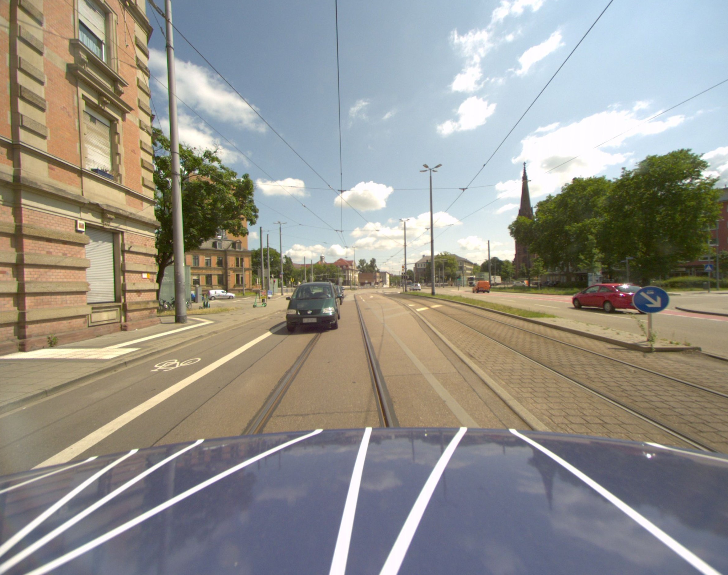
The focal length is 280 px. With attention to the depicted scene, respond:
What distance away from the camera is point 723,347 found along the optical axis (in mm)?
6243

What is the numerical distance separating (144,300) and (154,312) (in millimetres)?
683

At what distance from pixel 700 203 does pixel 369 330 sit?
50457mm

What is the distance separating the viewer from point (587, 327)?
8282mm

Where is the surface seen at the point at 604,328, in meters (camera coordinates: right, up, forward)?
(6.94, -1.19, 7.92)

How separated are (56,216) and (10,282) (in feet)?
6.42

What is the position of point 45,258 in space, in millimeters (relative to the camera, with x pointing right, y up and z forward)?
(-8032, 735, 7258)

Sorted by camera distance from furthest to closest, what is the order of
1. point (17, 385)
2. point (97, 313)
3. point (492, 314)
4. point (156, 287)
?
1. point (492, 314)
2. point (156, 287)
3. point (97, 313)
4. point (17, 385)

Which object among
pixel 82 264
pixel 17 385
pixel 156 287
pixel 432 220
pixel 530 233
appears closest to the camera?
pixel 17 385

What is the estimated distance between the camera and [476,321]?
11159 mm

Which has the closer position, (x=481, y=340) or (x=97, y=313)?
(x=481, y=340)

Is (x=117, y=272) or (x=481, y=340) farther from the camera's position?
(x=117, y=272)

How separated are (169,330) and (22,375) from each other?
5.18 metres

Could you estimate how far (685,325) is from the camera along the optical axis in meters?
9.34

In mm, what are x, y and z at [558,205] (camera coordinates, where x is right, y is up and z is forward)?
(35823, 14932, 50683)

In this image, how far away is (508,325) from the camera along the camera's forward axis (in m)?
9.78

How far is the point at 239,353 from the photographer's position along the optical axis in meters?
7.32

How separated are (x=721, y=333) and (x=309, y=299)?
13.1m

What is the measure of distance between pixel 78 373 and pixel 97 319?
13.4 ft

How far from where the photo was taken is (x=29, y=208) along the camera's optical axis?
22.7ft

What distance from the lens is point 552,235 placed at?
159 feet

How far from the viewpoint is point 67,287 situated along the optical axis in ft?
25.5

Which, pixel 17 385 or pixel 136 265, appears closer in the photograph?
pixel 17 385
